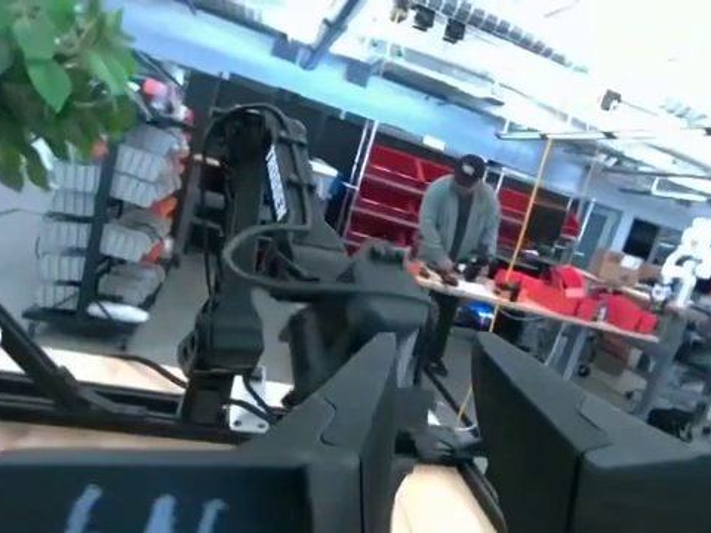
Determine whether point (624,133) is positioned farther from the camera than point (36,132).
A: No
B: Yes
B

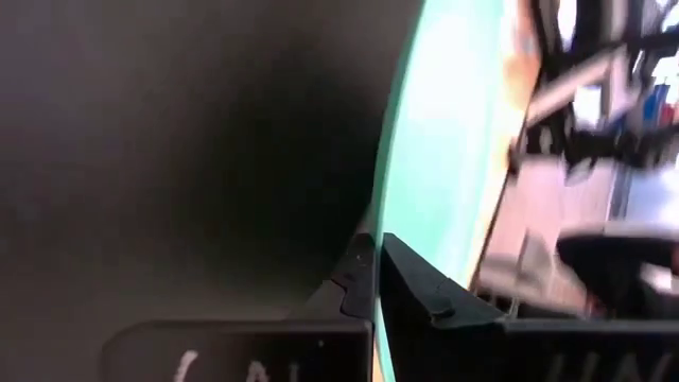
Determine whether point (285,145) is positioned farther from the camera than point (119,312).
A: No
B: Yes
B

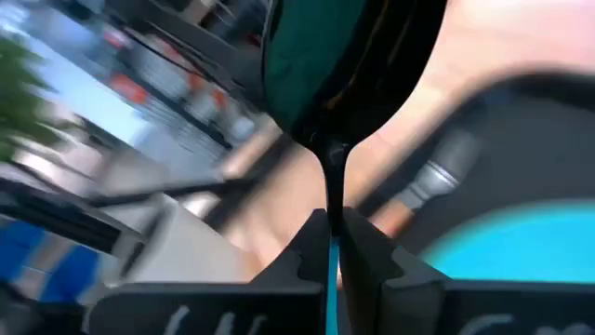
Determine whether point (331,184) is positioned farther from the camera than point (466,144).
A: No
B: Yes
A

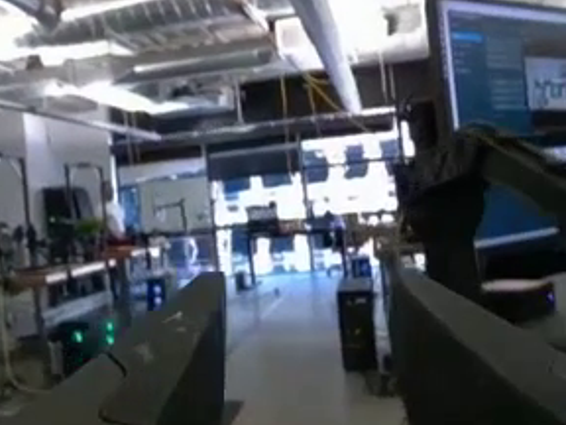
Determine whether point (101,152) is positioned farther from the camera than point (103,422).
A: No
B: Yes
B

